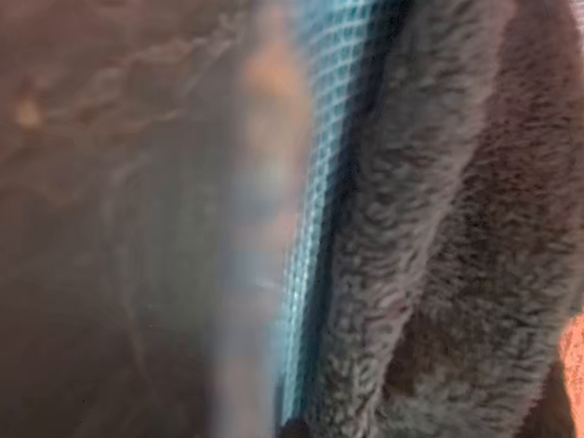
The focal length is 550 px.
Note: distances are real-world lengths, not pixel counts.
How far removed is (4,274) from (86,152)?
0.012 m

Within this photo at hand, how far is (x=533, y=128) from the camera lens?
100 millimetres

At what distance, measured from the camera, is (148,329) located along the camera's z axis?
2.65 inches

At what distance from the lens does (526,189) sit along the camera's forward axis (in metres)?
0.102

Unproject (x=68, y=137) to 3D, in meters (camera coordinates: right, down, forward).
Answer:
(-0.020, -0.007, 0.049)

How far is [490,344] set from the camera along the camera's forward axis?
0.361ft

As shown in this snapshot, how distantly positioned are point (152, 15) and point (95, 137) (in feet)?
0.040

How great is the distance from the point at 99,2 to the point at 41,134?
1.2cm

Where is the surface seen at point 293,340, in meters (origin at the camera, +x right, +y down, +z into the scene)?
(0.000, 0.019, 0.100)

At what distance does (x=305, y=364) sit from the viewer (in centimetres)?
10.7

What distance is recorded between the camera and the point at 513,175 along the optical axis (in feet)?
0.336

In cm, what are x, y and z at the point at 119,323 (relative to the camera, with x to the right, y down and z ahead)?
(-1.9, 1.0, 6.3)

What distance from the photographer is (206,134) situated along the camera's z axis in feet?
0.208

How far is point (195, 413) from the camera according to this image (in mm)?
83

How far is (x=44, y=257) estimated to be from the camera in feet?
0.168

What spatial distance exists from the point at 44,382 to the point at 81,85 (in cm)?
2.9
